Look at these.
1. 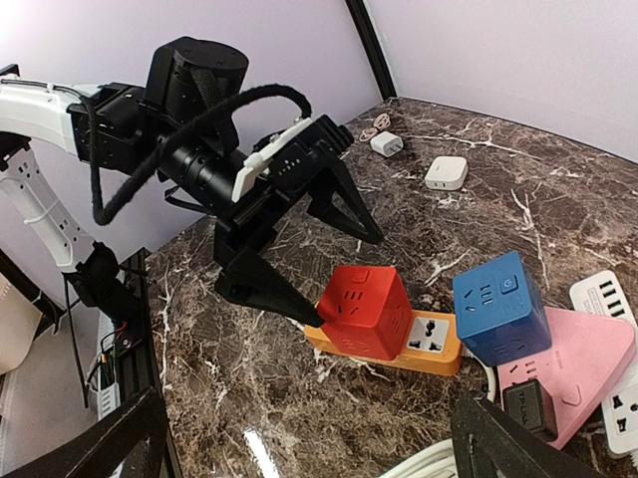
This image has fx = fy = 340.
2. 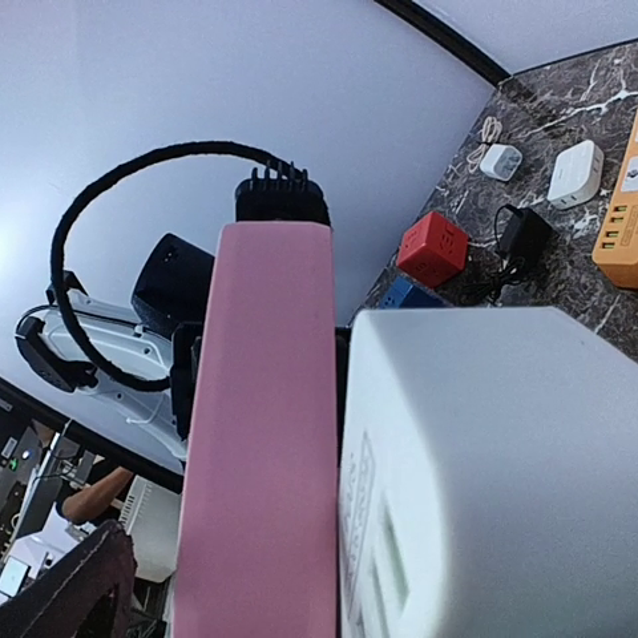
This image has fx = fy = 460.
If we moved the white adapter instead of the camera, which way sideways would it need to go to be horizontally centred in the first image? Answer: left
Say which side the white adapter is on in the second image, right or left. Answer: right
